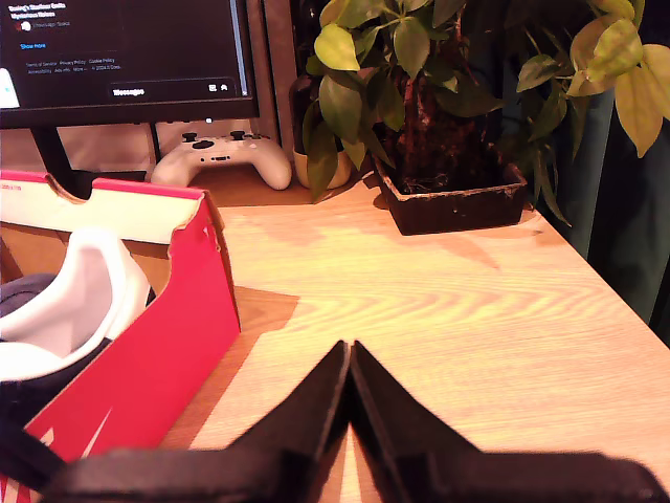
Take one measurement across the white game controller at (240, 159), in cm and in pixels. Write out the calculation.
Actual size ≈ 14.4 cm
Opposite edges: (164, 157), (287, 161)
Apparent size = sqrt((287 - 164)^2 + (161 - 157)^2) = 123 px
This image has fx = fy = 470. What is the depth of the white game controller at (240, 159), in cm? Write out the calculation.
Distance from the camera = focal length * actual size / apparent size = 470 * 14.4 / 123 = 55.0 cm
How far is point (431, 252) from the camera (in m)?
0.427
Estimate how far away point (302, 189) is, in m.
0.559
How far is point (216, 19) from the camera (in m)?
0.393
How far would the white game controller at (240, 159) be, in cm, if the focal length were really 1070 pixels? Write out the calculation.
Distance from the camera = focal length * actual size / apparent size = 1070 * 14.4 / 123 = 125.3 cm
